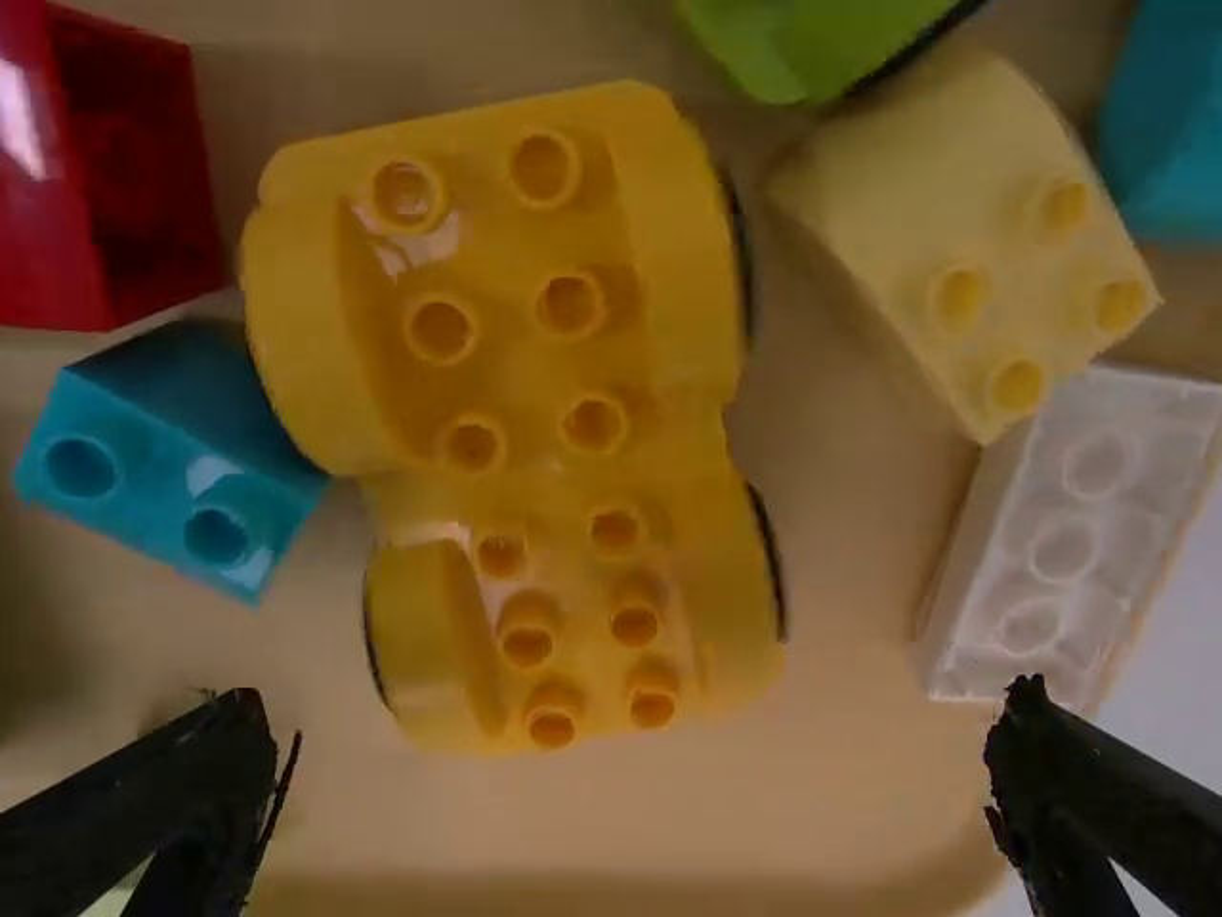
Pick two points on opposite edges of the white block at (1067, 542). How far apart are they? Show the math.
Actual size ≈ 5.8 cm
Opposite edges: (1020, 672), (1132, 369)
Size in the image = sqrt((1132 - 1020)^2 + (672 - 369)^2) = 323 px
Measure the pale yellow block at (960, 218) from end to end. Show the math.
Actual size ≈ 4.8 cm
Opposite edges: (865, 101), (1082, 366)
Size in the image = sqrt((1082 - 865)^2 + (366 - 101)^2) = 343 px
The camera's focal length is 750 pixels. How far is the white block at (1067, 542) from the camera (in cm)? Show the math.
Distance = focal length * actual size / size in the image = 750 * 5.8 / 323 = 13.5 cm
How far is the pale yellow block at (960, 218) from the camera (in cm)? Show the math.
Distance = focal length * actual size / size in the image = 750 * 4.8 / 343 = 10.5 cm
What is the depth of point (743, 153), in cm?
11.0
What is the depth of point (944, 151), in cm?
9.7
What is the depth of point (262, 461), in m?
0.094
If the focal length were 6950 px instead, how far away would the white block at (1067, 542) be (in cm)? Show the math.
Distance = focal length * actual size / size in the image = 6950 * 5.8 / 323 = 124.8 cm
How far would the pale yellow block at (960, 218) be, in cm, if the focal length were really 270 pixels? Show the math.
Distance = focal length * actual size / size in the image = 270 * 4.8 / 343 = 3.8 cm
